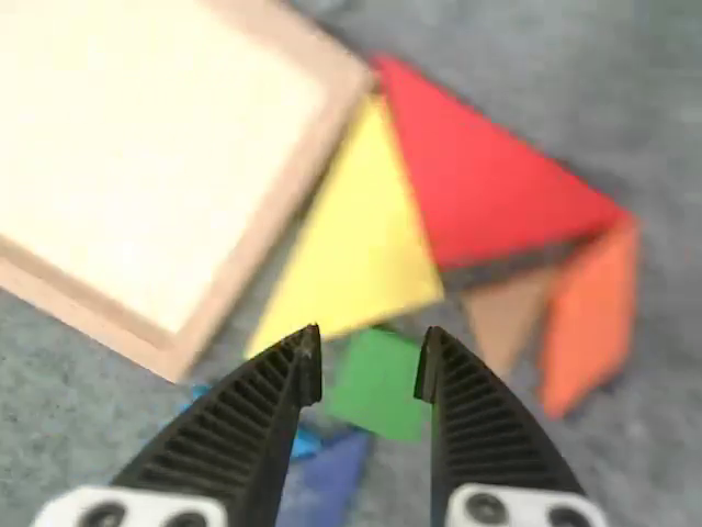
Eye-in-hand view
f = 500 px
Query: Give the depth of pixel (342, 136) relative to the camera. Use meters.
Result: 0.158 m
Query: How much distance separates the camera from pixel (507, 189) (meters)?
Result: 0.162 m
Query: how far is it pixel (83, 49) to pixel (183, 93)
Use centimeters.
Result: 3.1 cm
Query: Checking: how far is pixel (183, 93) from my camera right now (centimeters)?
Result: 15.4 cm
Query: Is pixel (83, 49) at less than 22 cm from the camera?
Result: yes
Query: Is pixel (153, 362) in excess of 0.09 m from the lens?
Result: yes
